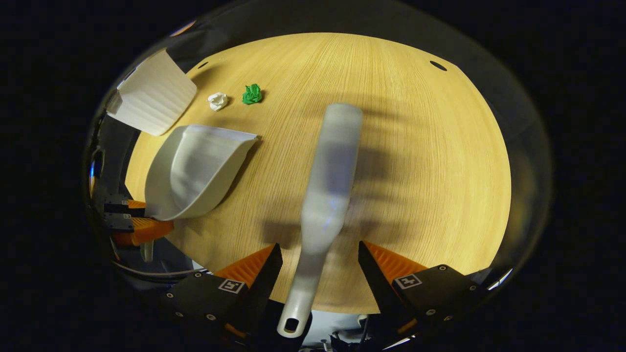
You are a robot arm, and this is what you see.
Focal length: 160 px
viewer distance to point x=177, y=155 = 0.226 m
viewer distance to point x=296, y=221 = 0.177 m
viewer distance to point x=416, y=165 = 0.162 m
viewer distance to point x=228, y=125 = 0.218 m
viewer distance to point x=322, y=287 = 0.159 m
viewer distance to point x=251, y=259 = 0.114 m
